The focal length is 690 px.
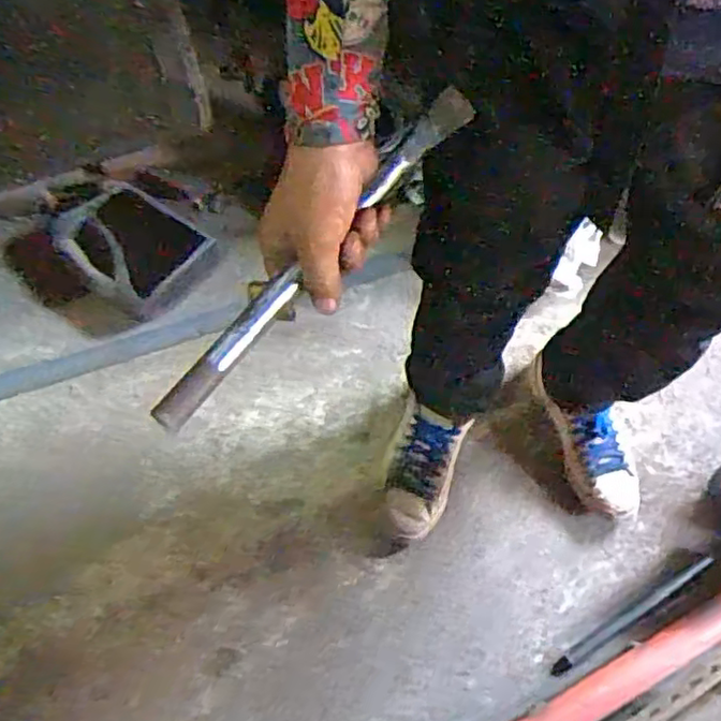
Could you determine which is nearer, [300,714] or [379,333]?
[300,714]

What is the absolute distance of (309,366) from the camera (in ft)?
3.75

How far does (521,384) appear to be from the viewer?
1158 millimetres

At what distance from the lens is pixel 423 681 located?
0.99m

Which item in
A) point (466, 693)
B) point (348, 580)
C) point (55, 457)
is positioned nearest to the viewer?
point (466, 693)

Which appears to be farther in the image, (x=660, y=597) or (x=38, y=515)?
(x=38, y=515)

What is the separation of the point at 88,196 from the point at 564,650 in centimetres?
102.2

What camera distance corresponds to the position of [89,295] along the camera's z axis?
1.15 metres

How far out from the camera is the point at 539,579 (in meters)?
1.03

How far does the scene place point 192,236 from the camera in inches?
51.35

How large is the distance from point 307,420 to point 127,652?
396mm

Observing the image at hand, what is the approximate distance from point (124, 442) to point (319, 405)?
1.148ft

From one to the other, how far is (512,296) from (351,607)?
559 mm

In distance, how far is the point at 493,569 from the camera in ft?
3.50

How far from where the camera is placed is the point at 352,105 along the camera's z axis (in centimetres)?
41.6

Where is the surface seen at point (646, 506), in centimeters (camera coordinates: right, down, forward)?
(45.1, 23.0, 105.4)

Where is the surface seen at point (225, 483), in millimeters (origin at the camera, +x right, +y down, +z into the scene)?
(-213, 196, 1173)

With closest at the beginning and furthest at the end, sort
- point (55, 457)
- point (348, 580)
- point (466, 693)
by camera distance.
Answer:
point (466, 693) < point (348, 580) < point (55, 457)

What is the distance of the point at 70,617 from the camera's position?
1036 millimetres

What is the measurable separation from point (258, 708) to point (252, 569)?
188mm

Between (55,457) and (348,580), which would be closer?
(348,580)

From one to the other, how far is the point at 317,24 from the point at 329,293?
167 mm

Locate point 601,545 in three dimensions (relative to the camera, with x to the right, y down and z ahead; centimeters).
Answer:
(36.5, 27.8, 102.4)
